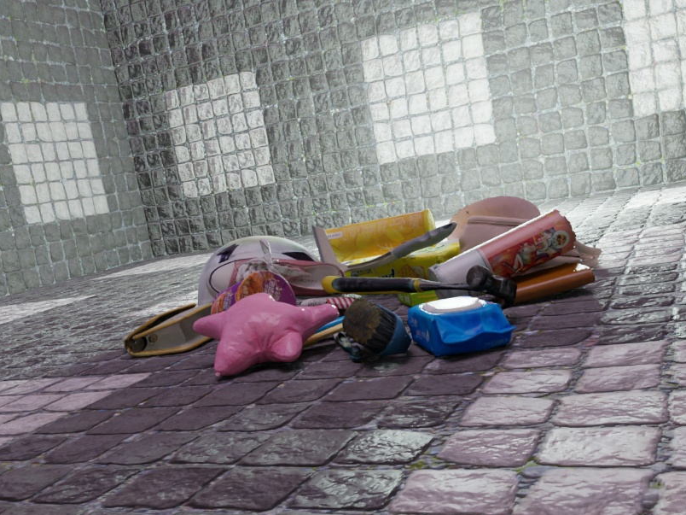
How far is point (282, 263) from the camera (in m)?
1.254
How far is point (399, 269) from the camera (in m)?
1.432
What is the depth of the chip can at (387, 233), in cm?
145.9
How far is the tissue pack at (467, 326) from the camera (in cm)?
95.3
